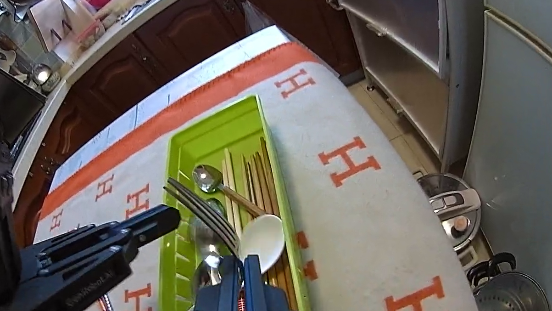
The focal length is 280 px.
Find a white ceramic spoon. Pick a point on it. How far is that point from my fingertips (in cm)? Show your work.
Where the fingertips would meet: at (241, 266), depth ≈ 12.9 cm
White ceramic spoon: at (264, 235), depth ≈ 22.2 cm
Forward = object depth - fingertip depth = 22.2 - 12.9 = 9.3 cm
Right of the fingertips ≈ 1.9 cm
Down from the fingertips ≈ 0.1 cm
Straight-line distance = sqrt(forward^2 + right^2 + down^2) = sqrt(9.3^2 + 1.9^2 + 0.1^2) = 9.5 cm
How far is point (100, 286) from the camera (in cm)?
12.5
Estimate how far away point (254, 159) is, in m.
0.301
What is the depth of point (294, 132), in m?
0.299
